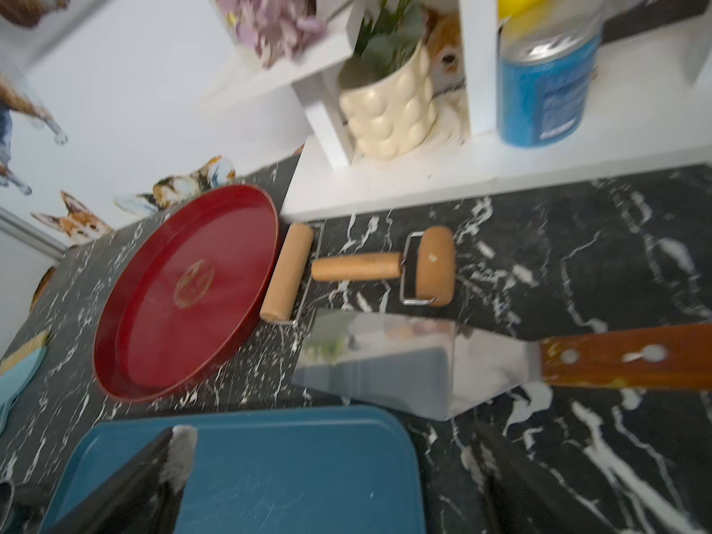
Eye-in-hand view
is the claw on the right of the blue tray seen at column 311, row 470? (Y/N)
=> Y.
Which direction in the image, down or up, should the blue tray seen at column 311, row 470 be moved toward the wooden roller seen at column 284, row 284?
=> Up.
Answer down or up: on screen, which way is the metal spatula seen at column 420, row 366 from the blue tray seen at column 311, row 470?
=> Up.
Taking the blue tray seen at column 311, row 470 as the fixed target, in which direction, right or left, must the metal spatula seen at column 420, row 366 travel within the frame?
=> Left.
